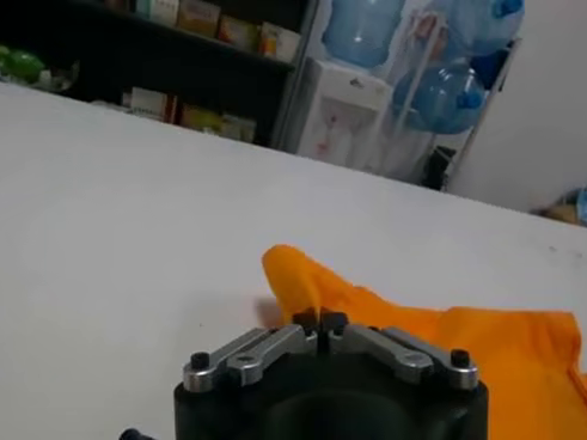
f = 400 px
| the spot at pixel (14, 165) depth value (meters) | 0.369 |
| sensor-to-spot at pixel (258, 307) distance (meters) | 0.295 |
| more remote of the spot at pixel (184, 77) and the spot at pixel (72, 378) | spot at pixel (184, 77) |
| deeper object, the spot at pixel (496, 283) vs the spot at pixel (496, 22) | spot at pixel (496, 22) |
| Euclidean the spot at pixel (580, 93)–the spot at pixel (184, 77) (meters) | 1.934 |
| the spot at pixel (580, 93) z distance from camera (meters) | 1.977 |
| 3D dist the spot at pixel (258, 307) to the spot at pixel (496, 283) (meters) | 0.302 |
